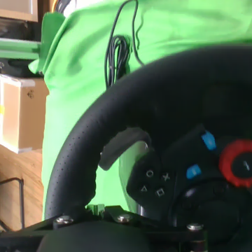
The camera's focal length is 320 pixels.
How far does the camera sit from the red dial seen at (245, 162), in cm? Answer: 24.9 cm
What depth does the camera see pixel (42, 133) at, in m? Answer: 1.850 m
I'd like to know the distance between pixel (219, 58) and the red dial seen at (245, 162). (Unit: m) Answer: 0.085 m
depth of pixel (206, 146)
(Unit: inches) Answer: 9.7 in
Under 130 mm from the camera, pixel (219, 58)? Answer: no
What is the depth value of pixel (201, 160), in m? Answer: 0.249 m
